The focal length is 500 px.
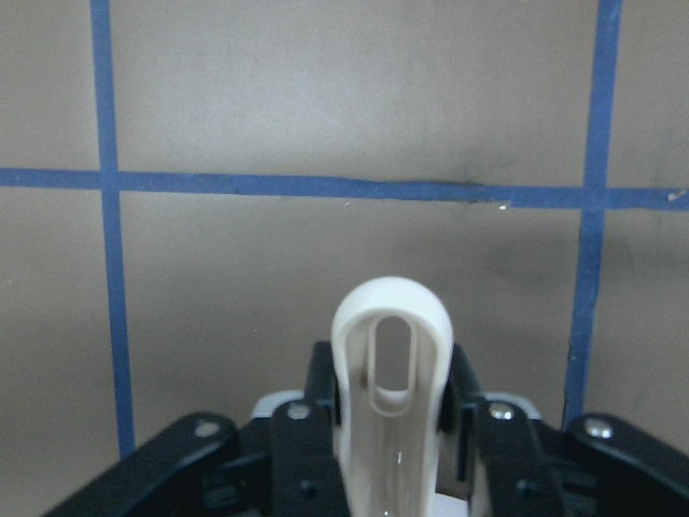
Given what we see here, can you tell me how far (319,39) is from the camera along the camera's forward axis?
23.0cm

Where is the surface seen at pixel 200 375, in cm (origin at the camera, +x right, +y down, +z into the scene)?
(-7.9, 6.3, 26.5)

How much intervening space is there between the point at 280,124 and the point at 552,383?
0.180 metres

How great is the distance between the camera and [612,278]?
0.746ft

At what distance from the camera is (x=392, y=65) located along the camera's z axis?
8.93 inches

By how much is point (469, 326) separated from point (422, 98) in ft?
0.359

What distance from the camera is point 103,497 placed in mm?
82

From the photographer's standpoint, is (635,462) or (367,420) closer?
(635,462)

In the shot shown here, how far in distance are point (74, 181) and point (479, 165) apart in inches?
8.07

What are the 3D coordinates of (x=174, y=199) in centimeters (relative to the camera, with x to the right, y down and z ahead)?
(-8.8, -2.9, 25.2)

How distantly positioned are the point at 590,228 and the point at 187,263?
0.195m

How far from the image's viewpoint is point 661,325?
0.228m

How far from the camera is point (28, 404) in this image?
0.933 feet

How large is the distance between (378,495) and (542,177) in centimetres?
15.2

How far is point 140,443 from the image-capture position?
27.9cm

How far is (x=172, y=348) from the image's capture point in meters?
0.265

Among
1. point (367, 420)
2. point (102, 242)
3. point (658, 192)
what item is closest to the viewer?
point (367, 420)

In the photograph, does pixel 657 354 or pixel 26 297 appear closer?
pixel 657 354

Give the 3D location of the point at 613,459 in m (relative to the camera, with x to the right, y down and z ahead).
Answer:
(0.051, 0.039, 0.096)

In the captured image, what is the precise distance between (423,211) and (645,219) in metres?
0.098

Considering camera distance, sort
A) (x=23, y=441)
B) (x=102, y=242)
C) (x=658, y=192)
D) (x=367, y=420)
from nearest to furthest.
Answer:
(x=367, y=420) < (x=658, y=192) < (x=102, y=242) < (x=23, y=441)

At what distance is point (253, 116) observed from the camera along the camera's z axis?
24.0 cm

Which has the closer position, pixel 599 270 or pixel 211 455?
pixel 211 455
